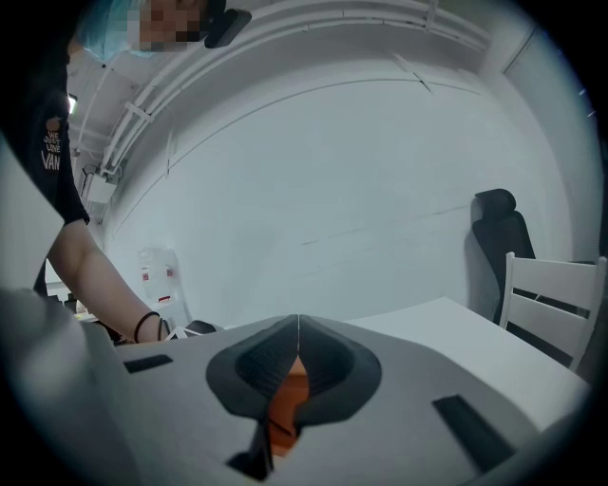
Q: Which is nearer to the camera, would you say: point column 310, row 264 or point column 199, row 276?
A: point column 310, row 264
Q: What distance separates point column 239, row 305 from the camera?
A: 32.4 in
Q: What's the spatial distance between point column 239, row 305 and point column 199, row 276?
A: 15.6 in
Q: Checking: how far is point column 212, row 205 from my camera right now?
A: 34.4 in
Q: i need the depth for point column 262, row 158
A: 31.5 in
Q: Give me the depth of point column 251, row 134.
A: 32.4 in
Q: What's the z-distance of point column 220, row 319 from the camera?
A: 33.8 in
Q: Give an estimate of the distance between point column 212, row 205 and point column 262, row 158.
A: 18.2 in
